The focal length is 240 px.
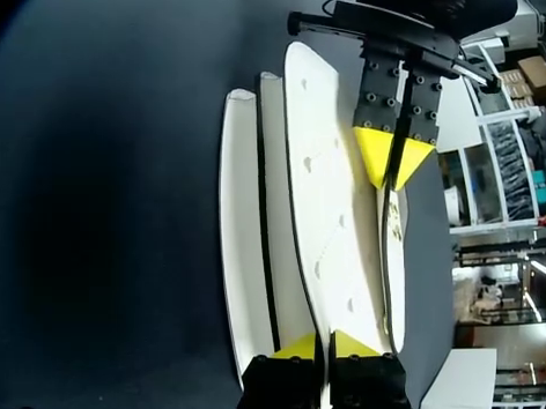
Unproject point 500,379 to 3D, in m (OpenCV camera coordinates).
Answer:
(2.097, 1.631, 1.090)

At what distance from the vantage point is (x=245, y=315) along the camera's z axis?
0.13 m

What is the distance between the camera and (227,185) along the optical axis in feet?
0.47

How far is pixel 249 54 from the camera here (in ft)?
0.58

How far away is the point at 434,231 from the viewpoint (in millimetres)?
429

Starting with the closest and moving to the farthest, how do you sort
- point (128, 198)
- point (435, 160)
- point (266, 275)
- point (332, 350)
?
1. point (332, 350)
2. point (128, 198)
3. point (266, 275)
4. point (435, 160)

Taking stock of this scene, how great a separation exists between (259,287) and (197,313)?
3.9 centimetres

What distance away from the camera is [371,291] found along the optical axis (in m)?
0.13

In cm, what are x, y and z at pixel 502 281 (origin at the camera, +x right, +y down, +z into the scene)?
(309.4, 95.3, 212.3)

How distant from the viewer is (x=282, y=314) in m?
0.12

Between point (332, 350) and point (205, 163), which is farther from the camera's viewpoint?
point (205, 163)

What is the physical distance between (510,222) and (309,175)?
8.050ft

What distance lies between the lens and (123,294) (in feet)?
0.31

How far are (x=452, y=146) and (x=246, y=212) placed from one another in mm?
653

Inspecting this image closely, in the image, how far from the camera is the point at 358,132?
0.449ft

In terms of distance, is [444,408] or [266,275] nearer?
[266,275]

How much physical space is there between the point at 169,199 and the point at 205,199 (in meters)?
0.02

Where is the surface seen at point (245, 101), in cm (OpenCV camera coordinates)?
(-2.2, -7.3, 16.4)

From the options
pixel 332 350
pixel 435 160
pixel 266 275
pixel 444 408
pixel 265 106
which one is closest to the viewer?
pixel 332 350

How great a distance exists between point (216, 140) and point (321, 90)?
2.70 inches

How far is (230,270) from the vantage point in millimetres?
132

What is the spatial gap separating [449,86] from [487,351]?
0.67 metres

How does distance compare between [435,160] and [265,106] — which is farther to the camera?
[435,160]
